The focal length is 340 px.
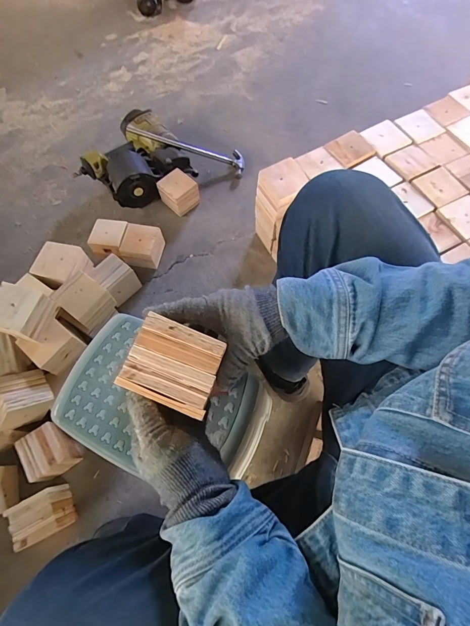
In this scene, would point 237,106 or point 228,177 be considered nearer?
point 228,177

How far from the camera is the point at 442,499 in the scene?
19.8 centimetres

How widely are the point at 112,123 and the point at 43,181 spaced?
309mm

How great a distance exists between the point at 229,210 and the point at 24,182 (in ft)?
2.29

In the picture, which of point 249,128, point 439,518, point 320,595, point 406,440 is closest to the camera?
point 439,518

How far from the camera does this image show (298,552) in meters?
0.29

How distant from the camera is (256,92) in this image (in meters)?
1.23

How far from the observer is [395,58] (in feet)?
4.22

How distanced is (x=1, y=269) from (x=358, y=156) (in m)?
1.03

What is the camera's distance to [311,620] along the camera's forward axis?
24.5cm

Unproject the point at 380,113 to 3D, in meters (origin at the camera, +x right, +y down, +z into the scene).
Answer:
(0.518, -0.710, 1.201)

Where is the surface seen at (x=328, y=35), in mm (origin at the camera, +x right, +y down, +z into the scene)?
(371, -1099, 1339)

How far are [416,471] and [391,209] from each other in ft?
1.13

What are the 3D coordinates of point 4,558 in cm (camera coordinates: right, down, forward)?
(-50.6, 53.9, 74.2)

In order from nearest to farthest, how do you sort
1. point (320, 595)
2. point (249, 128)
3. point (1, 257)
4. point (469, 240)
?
point (320, 595), point (469, 240), point (1, 257), point (249, 128)

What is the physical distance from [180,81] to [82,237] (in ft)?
2.46

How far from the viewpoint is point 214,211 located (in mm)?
1057

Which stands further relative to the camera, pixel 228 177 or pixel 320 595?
pixel 228 177

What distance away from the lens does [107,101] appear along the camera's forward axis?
1269mm

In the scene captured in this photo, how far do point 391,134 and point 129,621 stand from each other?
39.32 inches

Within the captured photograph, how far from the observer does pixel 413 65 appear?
1.29 meters

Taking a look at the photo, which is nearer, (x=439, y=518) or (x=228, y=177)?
(x=439, y=518)

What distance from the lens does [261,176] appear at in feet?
2.62
